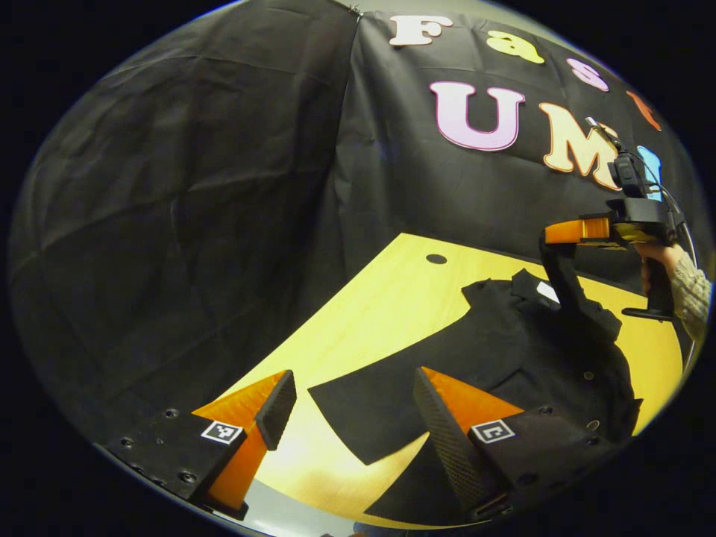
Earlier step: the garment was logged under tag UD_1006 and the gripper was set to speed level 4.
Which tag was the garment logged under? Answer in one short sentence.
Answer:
The garment was logged under tag UD_1006.
Which sits further from the lens, the point at (474, 381) or the point at (291, 383)?
Answer:
point at (474, 381)
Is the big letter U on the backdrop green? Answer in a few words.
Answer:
No, it's pale purple.
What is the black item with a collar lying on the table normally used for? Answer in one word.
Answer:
Wearing
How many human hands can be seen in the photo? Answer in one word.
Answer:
One
Out of the point at (352, 126) and the yellow worktop at (372, 313), which one is the farther away?
Answer:
point at (352, 126)
